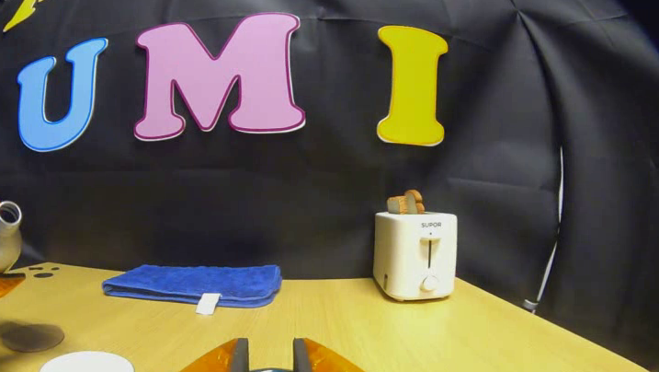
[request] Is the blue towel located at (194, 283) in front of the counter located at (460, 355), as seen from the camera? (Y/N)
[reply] N
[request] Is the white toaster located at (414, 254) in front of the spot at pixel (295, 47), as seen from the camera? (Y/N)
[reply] Y
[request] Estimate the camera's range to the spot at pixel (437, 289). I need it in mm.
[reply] approx. 461 mm
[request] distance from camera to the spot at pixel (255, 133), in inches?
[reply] approx. 23.9 in
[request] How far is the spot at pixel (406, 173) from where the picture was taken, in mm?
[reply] approx. 658 mm
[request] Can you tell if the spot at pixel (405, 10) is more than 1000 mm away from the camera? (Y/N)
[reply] N
